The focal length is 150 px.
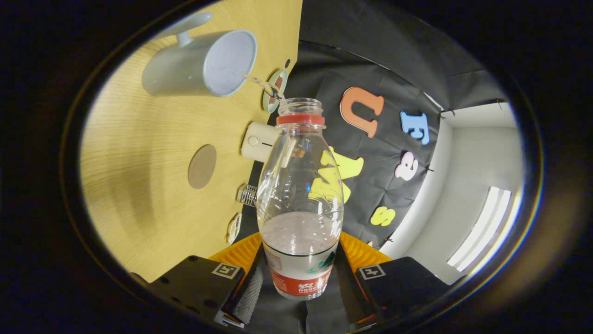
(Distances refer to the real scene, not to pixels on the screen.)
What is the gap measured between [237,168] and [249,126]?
19.4cm

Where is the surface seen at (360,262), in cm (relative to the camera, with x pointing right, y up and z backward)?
(4.1, -7.0, -8.0)

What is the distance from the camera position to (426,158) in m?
1.00

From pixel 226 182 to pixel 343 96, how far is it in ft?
2.58

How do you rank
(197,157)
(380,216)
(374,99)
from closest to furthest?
(197,157) → (374,99) → (380,216)

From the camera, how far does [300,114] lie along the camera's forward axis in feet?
0.29

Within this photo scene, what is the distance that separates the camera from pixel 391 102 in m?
0.80

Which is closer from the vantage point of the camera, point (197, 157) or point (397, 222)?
point (197, 157)

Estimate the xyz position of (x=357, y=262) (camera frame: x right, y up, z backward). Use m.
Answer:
(0.038, -0.070, -0.080)

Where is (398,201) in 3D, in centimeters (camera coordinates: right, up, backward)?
(82.9, -28.2, -108.2)

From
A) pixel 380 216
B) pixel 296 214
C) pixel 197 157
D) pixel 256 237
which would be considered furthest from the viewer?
pixel 380 216

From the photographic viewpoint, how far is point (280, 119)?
0.310 ft

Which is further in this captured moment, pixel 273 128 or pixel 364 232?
pixel 364 232

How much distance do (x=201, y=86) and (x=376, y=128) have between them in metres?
0.99

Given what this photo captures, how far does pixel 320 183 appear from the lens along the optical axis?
91mm

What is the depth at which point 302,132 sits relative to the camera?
0.306ft

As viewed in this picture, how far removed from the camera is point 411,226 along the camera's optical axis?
4.399ft

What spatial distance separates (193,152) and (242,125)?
0.773 ft

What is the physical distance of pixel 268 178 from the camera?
96 mm

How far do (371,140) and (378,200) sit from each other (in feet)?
1.73

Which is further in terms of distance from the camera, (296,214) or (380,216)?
(380,216)

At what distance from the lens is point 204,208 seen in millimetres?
343

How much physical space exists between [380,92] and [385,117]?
199 mm
